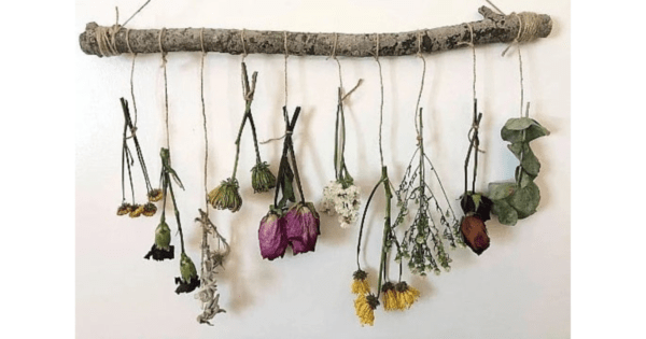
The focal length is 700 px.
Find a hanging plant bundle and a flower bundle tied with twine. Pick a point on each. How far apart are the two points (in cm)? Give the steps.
Hanging plant bundle: at (360, 277), depth ≈ 69.2 cm
Flower bundle tied with twine: at (257, 171), depth ≈ 67.5 cm
Gap across the image ≈ 14.5 cm
Depth gap = 69.2 − 67.5 = 1.7 cm
Distance = √(gap across the image² + depth gap²) = √(14.5² + 1.7²) = 14.6 cm
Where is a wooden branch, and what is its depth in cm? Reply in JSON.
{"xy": [314, 42], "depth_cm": 67.7}
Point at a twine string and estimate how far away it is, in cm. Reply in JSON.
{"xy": [165, 86], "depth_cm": 69.4}
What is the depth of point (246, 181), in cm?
70.2
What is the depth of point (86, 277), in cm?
70.5
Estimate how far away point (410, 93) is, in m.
0.706
